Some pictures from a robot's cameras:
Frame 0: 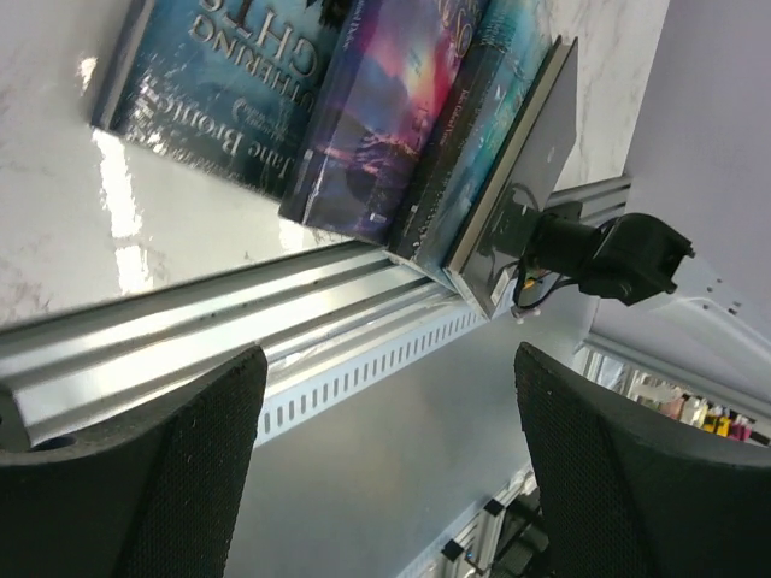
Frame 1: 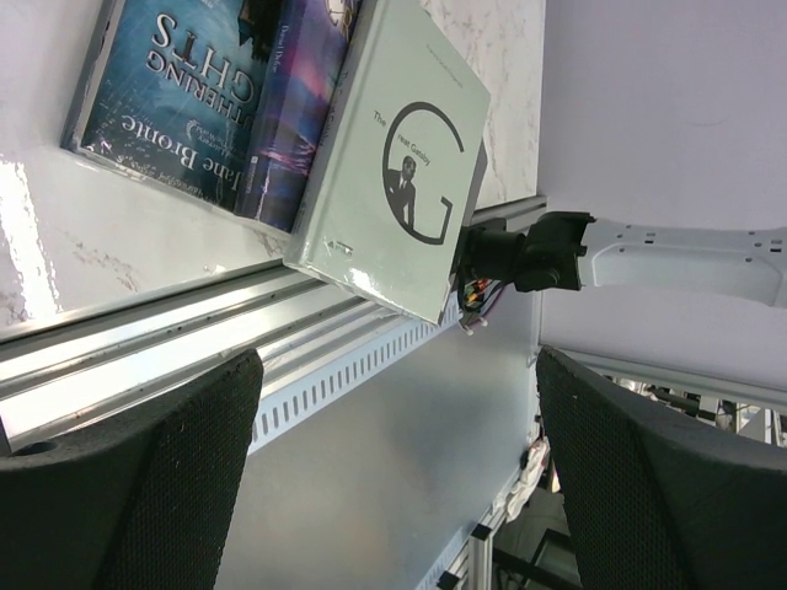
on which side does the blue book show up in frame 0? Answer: right
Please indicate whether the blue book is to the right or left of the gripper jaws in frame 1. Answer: left
